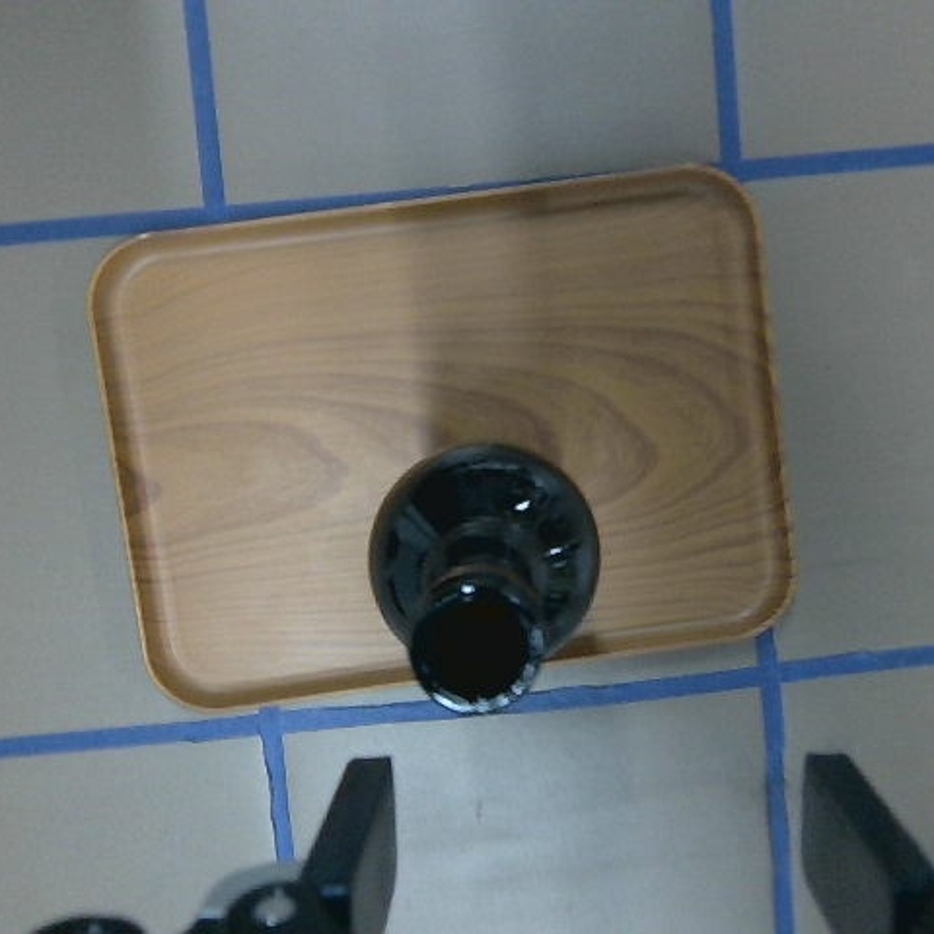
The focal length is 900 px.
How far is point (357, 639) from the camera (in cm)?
43.3
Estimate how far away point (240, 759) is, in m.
0.436
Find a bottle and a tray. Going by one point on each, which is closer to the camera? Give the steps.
Bottle: at (466, 602), depth ≈ 22.1 cm
Tray: at (578, 322), depth ≈ 42.5 cm
Comparison: 22.1 < 42.5
Closer: bottle
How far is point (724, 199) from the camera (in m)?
0.421
